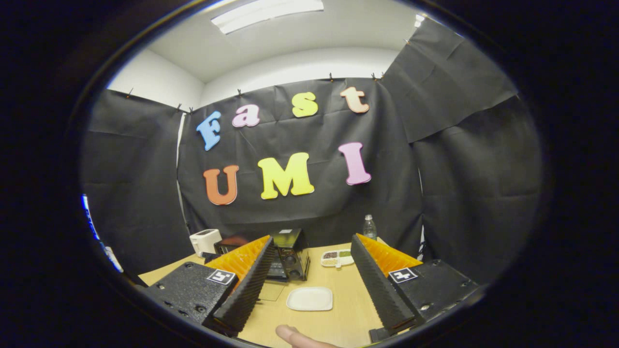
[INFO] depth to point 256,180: 1018 millimeters
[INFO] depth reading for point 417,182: 904 millimeters
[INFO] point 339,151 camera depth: 1007 millimeters
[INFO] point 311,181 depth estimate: 1002 millimeters
